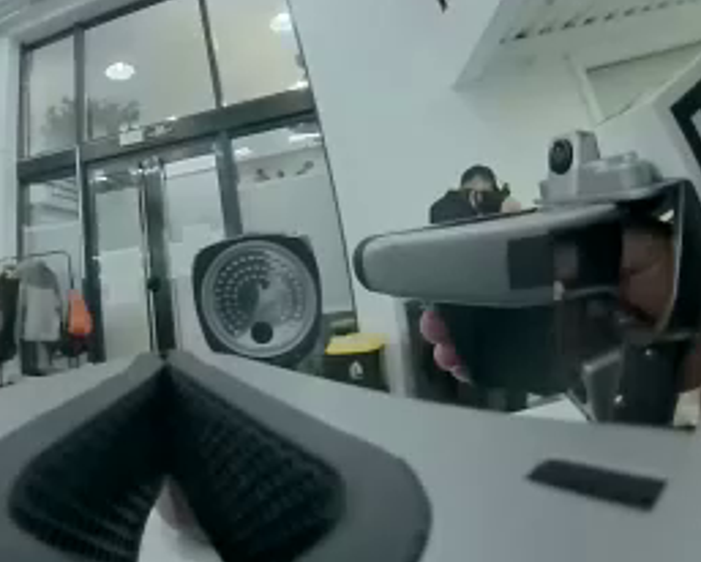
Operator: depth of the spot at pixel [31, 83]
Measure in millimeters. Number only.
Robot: 3617
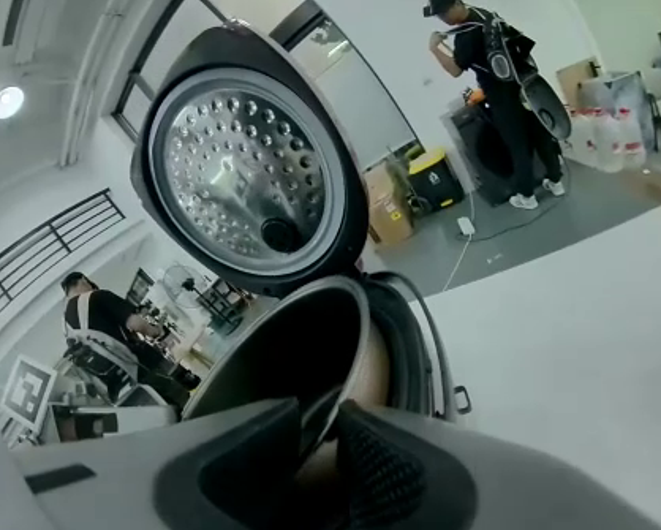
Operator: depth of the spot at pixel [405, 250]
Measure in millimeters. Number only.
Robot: 2266
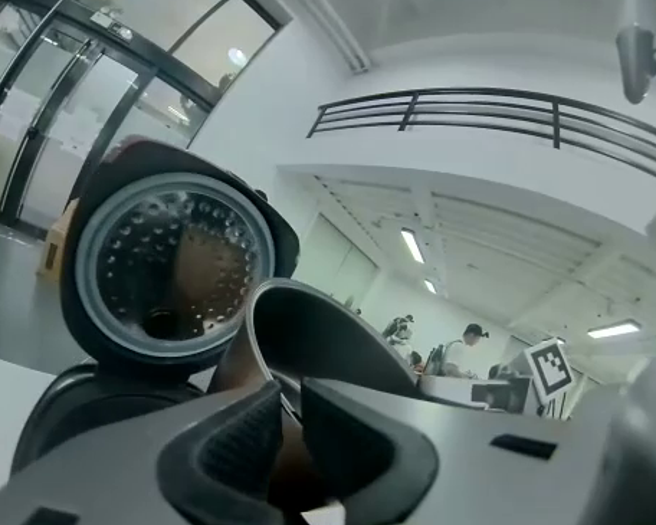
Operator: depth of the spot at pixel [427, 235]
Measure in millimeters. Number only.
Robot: 3435
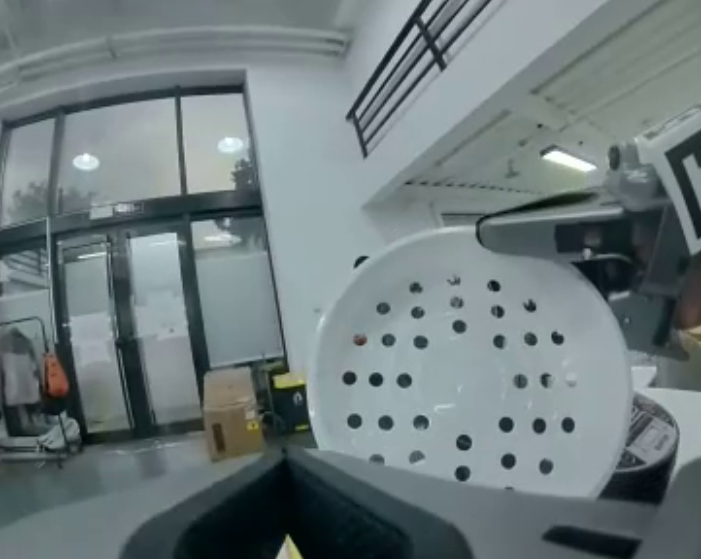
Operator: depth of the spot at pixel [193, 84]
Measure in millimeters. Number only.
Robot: 3258
